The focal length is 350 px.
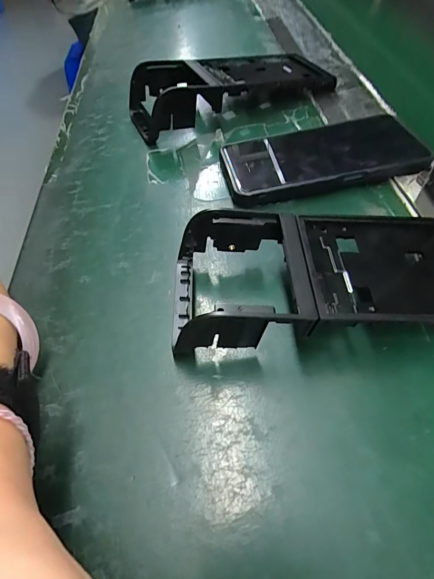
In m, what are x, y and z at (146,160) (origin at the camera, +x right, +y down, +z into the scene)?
(-0.068, -0.124, 0.331)

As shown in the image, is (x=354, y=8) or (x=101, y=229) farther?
(x=354, y=8)

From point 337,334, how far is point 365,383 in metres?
0.031

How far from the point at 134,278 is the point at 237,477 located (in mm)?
141

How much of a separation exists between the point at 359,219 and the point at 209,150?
0.180 m

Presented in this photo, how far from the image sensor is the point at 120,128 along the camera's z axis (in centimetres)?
38.9

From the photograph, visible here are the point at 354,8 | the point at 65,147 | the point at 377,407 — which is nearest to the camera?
the point at 377,407

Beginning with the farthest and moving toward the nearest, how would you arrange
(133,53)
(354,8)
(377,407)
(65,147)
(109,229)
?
1. (354,8)
2. (133,53)
3. (65,147)
4. (109,229)
5. (377,407)

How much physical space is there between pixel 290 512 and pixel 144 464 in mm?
71

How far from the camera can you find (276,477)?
0.162m

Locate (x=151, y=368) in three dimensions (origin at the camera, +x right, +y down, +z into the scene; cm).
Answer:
(-3.8, 4.6, 19.9)

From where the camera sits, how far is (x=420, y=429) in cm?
17.3

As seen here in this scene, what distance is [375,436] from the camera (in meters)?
0.172

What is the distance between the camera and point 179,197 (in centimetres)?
28.9

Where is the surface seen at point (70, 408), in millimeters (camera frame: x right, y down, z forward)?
(-80, 64, 188)

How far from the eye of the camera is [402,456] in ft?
0.543

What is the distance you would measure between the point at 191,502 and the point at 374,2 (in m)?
1.202

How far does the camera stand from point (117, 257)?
255 millimetres

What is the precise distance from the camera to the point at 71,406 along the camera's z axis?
188 mm

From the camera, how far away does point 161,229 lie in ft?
0.879

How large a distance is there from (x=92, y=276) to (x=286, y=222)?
139mm

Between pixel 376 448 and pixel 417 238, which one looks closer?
pixel 376 448

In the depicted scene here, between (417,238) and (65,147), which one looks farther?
(65,147)
